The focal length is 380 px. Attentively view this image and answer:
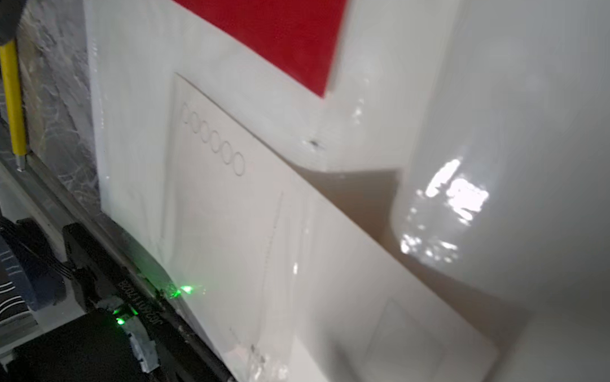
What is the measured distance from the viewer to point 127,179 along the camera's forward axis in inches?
8.33

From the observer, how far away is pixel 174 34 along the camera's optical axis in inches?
5.55

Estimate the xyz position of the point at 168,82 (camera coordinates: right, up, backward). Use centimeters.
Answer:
(-4.9, 3.7, -15.1)

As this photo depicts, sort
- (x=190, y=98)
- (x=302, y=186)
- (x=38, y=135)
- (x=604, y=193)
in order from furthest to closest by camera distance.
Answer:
(x=38, y=135) → (x=190, y=98) → (x=302, y=186) → (x=604, y=193)

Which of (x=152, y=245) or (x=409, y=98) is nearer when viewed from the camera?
(x=409, y=98)

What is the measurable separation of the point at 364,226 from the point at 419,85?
3.6 cm

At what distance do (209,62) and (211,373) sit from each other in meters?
0.169

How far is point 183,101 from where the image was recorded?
146 millimetres

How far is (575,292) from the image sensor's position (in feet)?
0.215

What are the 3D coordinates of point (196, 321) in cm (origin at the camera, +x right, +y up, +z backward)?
(-6.2, -7.2, -22.4)

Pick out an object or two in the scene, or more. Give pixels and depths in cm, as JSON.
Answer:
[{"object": "pale card", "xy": [231, 221], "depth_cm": 14.3}]

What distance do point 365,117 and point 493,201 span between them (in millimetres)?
35

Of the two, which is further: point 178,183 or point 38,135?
point 38,135

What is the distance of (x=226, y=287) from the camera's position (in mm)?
163

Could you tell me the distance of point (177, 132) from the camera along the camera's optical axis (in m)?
0.154

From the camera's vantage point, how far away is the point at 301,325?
126mm

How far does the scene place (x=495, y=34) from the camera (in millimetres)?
62

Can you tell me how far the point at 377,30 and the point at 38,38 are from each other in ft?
0.843
